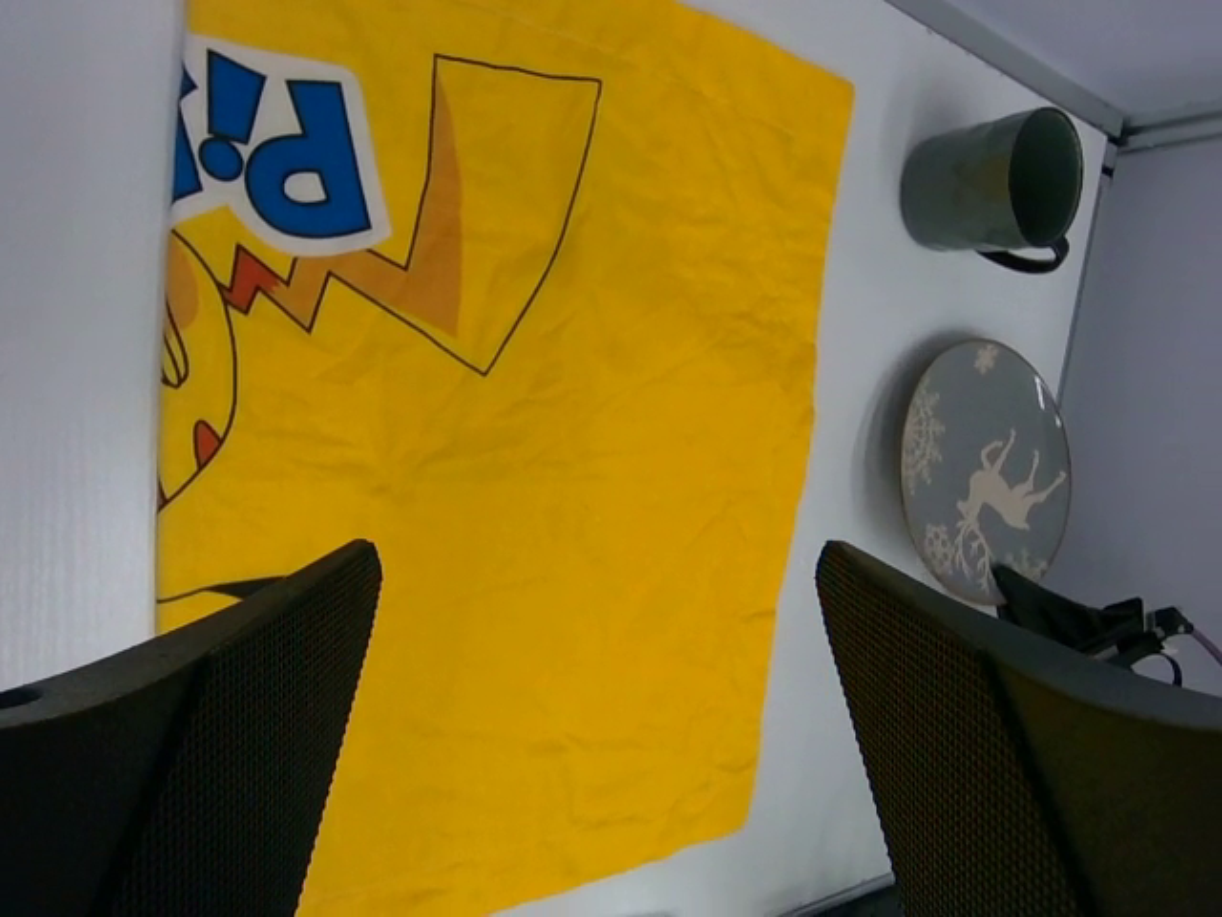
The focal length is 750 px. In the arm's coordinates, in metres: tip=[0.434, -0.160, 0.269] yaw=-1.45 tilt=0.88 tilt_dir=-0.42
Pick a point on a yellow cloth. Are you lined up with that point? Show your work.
Yellow cloth: at (524, 371)
Where the gripper would land if it went straight down: (325, 433)
Offset right in the picture ≈ 0.102 m
Offset up in the picture ≈ 0.028 m
Picture right, in the arm's axes = (cos(yaw), sin(yaw)) = (cos(-1.45), sin(-1.45)) = (0.121, -0.993)
Picture up, in the arm's axes = (-sin(yaw), cos(yaw)) = (0.993, 0.121)
Move = offset right × picture right + offset up × picture up = 0.102 × (0.121, -0.993) + 0.028 × (0.993, 0.121) = (0.040, -0.098) m
Goal = tip + move = (0.434, -0.160) + (0.040, -0.098) = (0.474, -0.258) m
Length of the move = √(0.040² + (-0.098)²) = 0.106 m
Lined up (within 0.02 m)? 0.106 ≥ 0.02, so no
